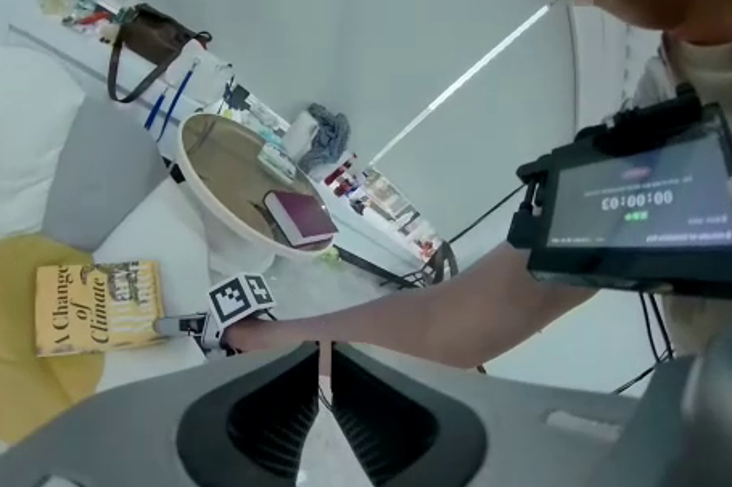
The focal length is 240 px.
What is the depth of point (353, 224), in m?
1.550
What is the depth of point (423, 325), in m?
0.266
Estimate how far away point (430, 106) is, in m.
1.306
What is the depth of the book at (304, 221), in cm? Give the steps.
Physical size ≈ 16.8 cm
Endpoints: (284, 191), (317, 240)
Apparent size = √((317 − 284)² + (240 − 191)²) = 59 px
Depth = focal length × physical size / apparent size = 240 × 16.8 / 59 = 68.3 cm
